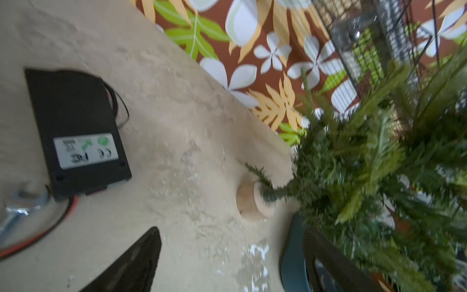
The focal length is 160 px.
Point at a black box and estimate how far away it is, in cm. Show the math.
Position in the image: (75, 131)
Edges: (67, 69), (94, 193)
Size in the image = sqrt((94 - 67)**2 + (193 - 69)**2) = 127 px
Actual size ~ 14.5 cm
Depth = focal length * actual size / size in the image = 160 * 14.5 / 127 = 18.3 cm
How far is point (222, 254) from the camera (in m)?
0.277
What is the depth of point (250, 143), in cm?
48.0
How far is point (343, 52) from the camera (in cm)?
30.5
